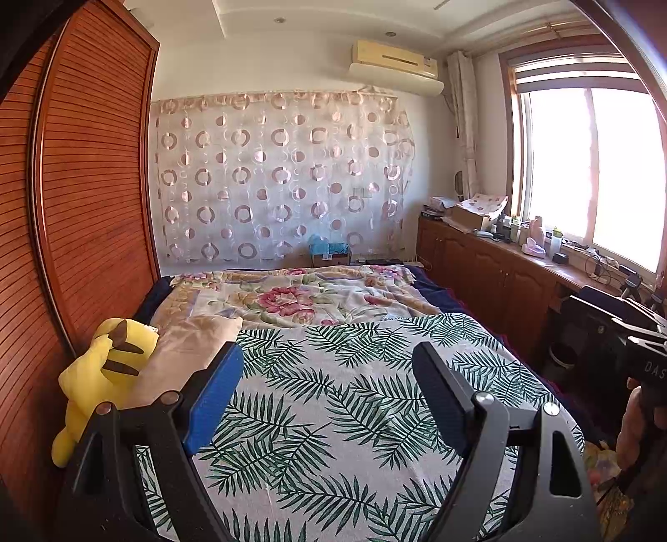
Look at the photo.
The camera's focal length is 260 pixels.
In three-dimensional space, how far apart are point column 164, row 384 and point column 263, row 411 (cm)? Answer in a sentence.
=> A straight line from point column 164, row 384 to point column 263, row 411 would be 15.9 cm long.
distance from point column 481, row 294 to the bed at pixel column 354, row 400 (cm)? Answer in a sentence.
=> Taking depth into account, point column 481, row 294 and the bed at pixel column 354, row 400 are 157.3 cm apart.
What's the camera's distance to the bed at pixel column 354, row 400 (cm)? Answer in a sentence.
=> The distance between the camera and the bed at pixel column 354, row 400 comes out to 34.7 cm.
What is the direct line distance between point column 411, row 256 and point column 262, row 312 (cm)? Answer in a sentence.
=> Measured point to point, point column 411, row 256 and point column 262, row 312 are 173.0 cm apart.
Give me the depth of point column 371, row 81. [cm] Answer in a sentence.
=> Point column 371, row 81 lies at roughly 166.4 cm from the camera.
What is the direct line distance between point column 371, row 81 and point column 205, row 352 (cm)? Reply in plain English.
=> Straight-line distance, point column 371, row 81 to point column 205, row 352: 227.1 cm.
